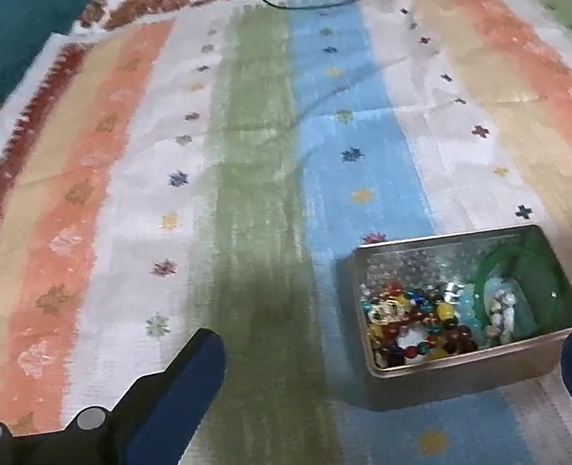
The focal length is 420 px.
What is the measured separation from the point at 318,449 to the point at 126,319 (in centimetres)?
18.8

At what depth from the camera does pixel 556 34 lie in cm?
55.4

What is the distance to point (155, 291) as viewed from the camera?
0.347m

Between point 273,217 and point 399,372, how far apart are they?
0.204 metres

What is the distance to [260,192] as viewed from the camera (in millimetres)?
407

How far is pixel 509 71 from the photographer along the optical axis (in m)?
0.484

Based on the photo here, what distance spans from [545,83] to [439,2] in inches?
11.65

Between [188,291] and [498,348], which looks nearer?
[498,348]

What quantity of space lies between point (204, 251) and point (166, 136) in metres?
0.189

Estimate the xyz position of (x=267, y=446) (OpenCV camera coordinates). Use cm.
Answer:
(-1.9, 14.0, 25.2)

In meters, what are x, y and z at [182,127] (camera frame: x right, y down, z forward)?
(-0.132, -0.125, 0.494)

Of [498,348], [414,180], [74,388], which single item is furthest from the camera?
[414,180]

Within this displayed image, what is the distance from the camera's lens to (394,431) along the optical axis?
0.802 feet

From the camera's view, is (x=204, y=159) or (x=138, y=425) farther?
(x=204, y=159)

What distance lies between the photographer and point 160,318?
328mm

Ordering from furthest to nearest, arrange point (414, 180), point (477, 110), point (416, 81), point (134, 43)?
1. point (134, 43)
2. point (416, 81)
3. point (477, 110)
4. point (414, 180)

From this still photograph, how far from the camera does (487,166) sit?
0.380 meters

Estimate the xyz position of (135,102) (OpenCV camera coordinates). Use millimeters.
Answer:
(-222, -177, 551)

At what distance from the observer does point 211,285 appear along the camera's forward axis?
0.343 metres

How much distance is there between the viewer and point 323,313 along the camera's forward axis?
312 millimetres

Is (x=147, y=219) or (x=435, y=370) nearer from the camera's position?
(x=435, y=370)

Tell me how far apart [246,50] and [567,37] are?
0.550 m

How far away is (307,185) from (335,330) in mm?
156
